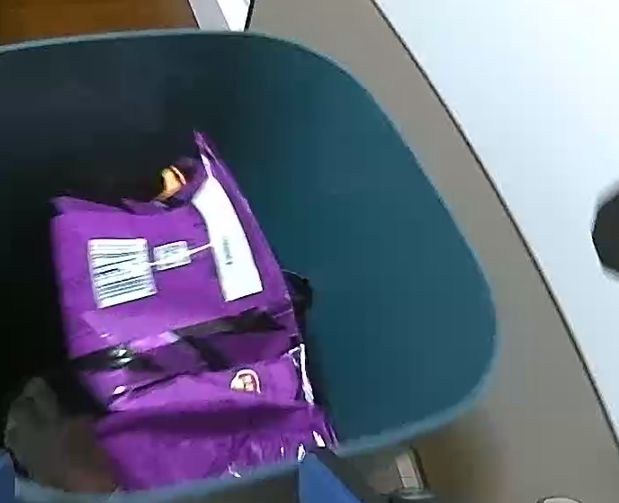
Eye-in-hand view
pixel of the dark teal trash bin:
(399, 205)
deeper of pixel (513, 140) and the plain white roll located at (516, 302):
not in this picture
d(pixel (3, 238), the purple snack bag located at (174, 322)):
10.5 cm
